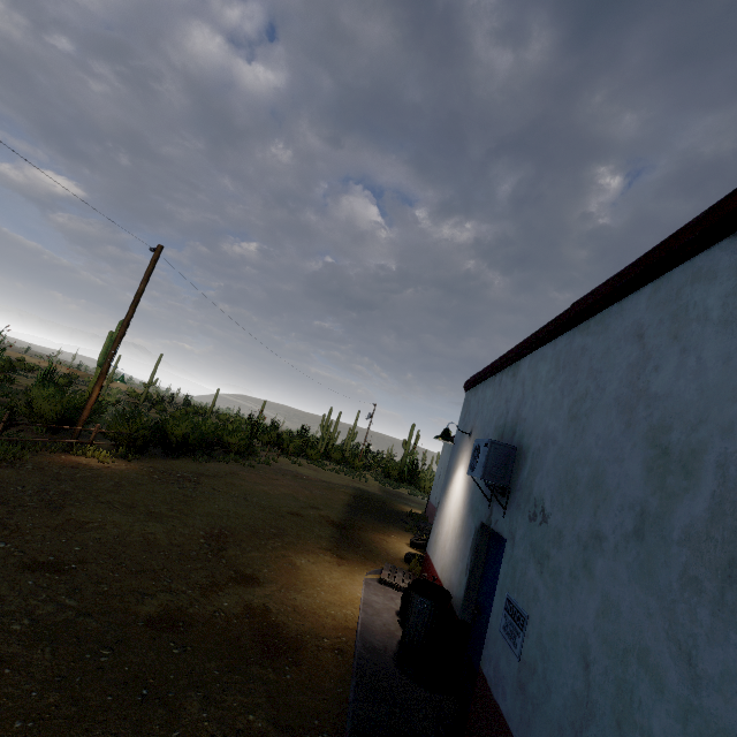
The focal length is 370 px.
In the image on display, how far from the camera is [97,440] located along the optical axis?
1580 cm

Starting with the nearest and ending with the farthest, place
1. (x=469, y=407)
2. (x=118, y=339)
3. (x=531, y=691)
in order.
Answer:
(x=531, y=691)
(x=469, y=407)
(x=118, y=339)

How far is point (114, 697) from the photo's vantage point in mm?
3377

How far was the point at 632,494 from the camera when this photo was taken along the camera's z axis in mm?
2629

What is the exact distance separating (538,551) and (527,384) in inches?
93.4

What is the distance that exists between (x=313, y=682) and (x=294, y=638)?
851 millimetres

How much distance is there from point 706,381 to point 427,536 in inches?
506

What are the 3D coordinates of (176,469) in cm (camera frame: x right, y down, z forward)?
(-728, 383, 1399)

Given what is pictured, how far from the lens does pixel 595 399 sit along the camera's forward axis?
3459mm

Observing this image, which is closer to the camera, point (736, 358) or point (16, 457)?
point (736, 358)

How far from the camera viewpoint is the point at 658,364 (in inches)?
109

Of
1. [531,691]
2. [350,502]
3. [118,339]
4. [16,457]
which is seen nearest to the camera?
[531,691]

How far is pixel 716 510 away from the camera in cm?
198

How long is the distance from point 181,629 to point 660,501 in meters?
5.33

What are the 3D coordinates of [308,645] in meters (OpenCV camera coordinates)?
(-0.83, 3.82, 5.09)

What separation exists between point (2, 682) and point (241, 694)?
6.73 ft

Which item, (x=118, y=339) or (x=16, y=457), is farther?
(x=118, y=339)

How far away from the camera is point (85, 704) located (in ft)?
10.6

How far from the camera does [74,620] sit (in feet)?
13.5

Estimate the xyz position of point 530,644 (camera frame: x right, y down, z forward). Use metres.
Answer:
(1.48, 2.52, 3.36)

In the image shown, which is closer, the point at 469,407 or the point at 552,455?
the point at 552,455

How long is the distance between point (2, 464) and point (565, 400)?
12244 millimetres

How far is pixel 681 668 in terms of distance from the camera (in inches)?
75.7
